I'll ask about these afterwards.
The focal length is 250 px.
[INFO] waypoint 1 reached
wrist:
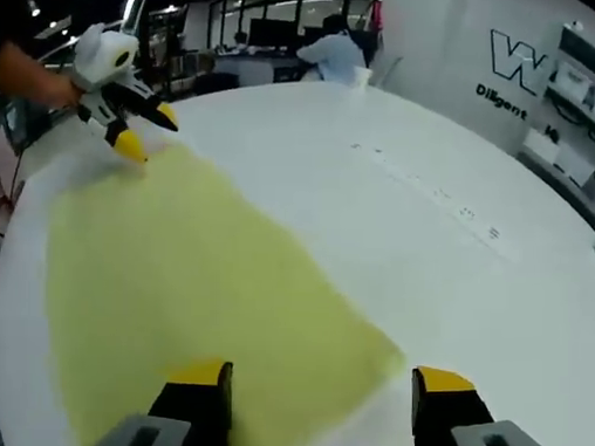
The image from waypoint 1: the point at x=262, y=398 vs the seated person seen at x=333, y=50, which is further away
seated person seen at x=333, y=50
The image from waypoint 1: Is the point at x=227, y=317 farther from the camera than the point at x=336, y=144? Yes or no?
no
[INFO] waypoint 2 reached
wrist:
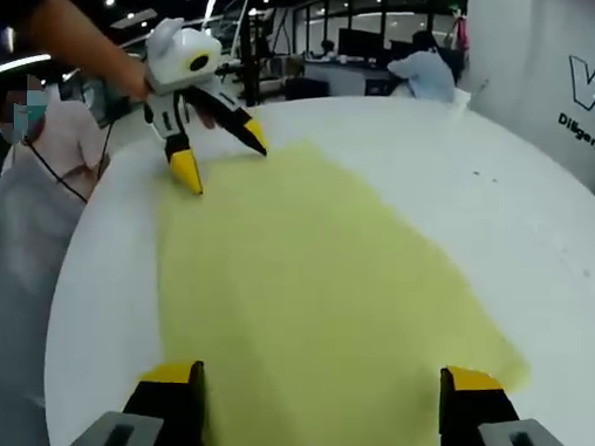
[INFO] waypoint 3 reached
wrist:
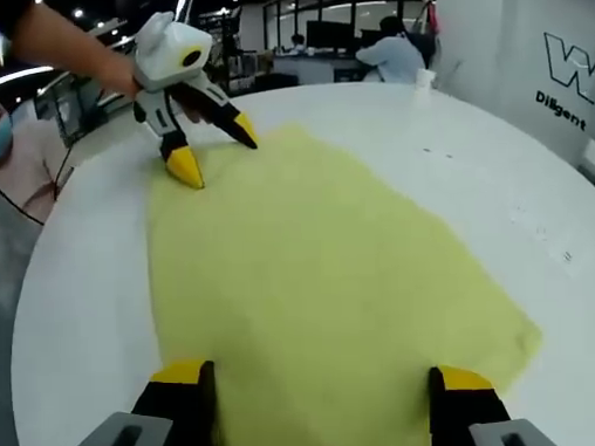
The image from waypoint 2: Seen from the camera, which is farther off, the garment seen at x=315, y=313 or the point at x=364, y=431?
garment seen at x=315, y=313
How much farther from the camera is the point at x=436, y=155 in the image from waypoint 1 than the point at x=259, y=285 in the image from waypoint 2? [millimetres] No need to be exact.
216
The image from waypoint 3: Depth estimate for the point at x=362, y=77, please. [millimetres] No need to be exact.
1875
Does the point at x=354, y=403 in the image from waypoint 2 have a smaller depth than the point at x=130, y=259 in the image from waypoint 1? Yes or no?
yes
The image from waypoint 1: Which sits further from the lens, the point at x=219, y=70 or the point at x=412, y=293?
point at x=219, y=70
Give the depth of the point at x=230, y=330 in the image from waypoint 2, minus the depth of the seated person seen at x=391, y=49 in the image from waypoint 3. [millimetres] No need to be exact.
-1330
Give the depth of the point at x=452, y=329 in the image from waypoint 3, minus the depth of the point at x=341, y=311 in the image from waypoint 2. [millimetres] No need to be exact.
-40
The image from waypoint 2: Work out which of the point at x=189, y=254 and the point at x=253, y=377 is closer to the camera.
point at x=253, y=377
